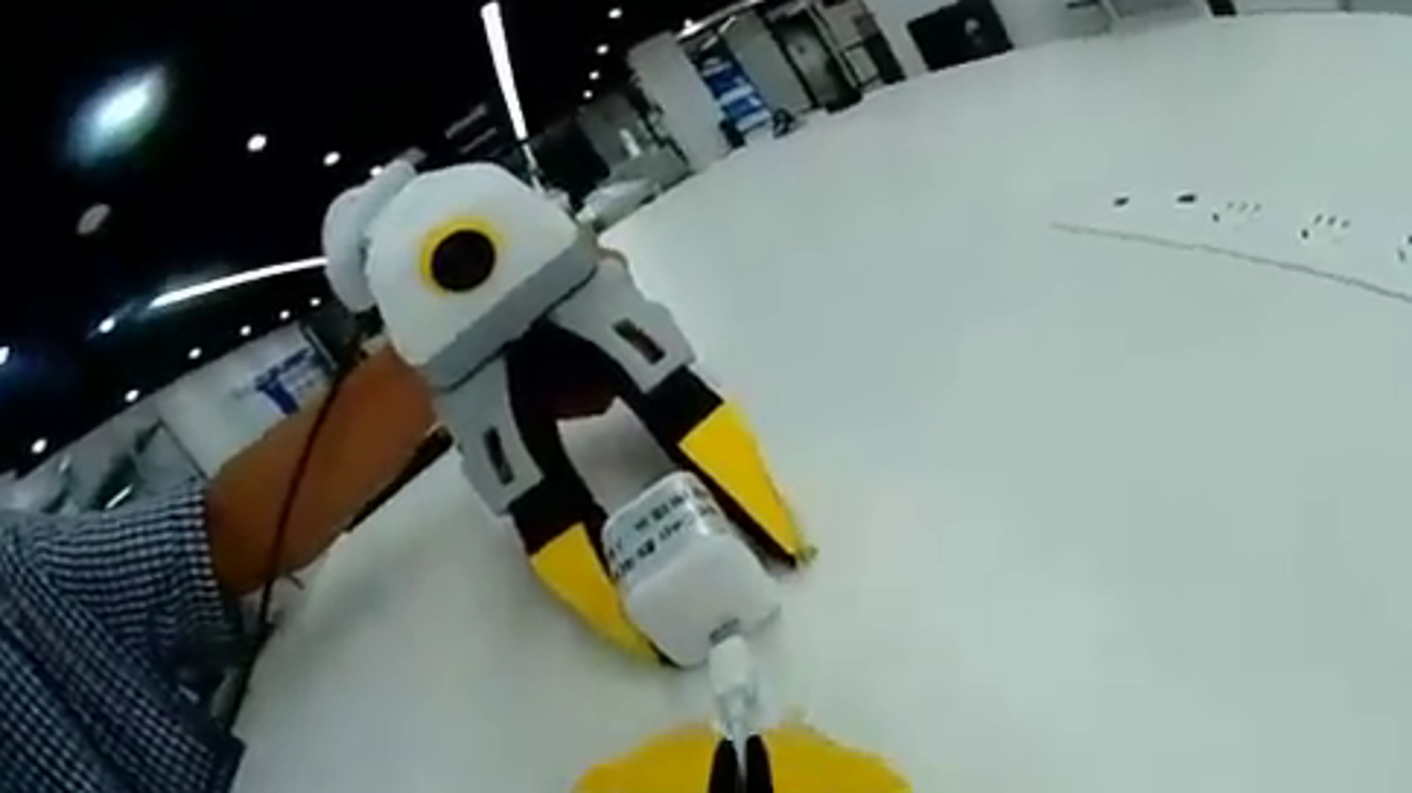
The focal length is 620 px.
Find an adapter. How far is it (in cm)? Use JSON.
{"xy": [675, 555], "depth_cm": 15.4}
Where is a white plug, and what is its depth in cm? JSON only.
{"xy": [733, 704], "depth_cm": 13.2}
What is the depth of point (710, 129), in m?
5.894
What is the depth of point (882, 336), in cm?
26.8
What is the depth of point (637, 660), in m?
0.182
